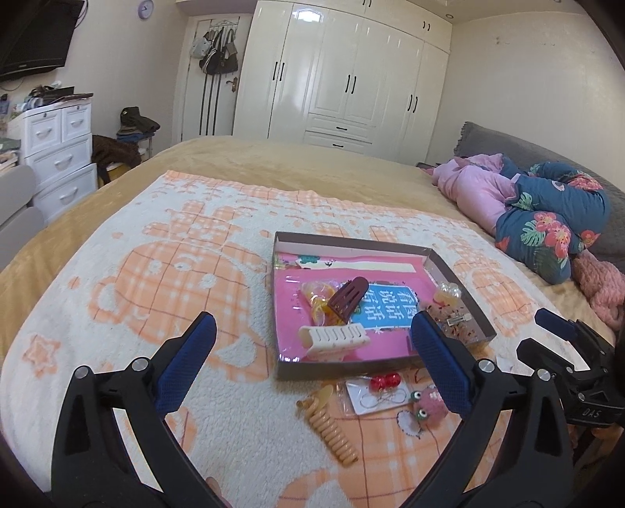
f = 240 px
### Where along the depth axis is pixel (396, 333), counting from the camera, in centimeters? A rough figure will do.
Around 28 cm.

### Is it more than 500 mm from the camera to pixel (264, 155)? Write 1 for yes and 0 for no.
1

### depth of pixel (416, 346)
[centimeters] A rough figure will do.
Around 10 cm.

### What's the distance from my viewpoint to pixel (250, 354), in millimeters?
Around 225 mm.

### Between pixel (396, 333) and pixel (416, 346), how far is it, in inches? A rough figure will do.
Around 8 in.

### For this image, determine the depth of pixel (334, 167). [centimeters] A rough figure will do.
Around 104 cm.

